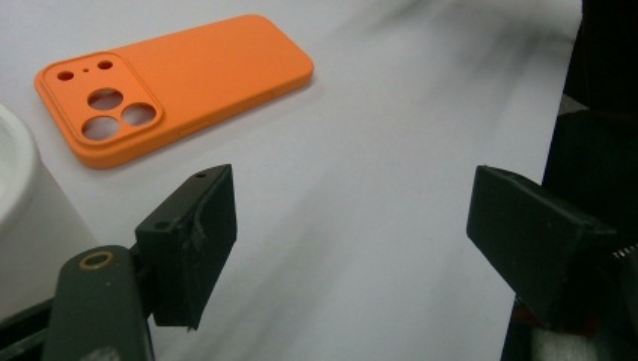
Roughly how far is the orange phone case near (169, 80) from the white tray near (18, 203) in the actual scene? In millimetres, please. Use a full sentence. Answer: From the orange phone case near (169, 80) to the white tray near (18, 203) it is 152 mm.
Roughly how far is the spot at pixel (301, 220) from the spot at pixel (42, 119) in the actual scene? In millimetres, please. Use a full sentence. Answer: From the spot at pixel (301, 220) to the spot at pixel (42, 119) it is 151 mm.
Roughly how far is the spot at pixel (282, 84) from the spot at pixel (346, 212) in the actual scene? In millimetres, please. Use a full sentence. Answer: From the spot at pixel (282, 84) to the spot at pixel (346, 212) it is 94 mm.
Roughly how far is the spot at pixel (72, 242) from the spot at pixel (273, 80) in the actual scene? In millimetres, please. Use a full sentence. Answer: From the spot at pixel (72, 242) to the spot at pixel (273, 80) it is 161 mm.
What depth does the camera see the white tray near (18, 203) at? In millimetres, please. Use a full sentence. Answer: From the viewpoint of this photo, the white tray near (18, 203) is 60 mm away.
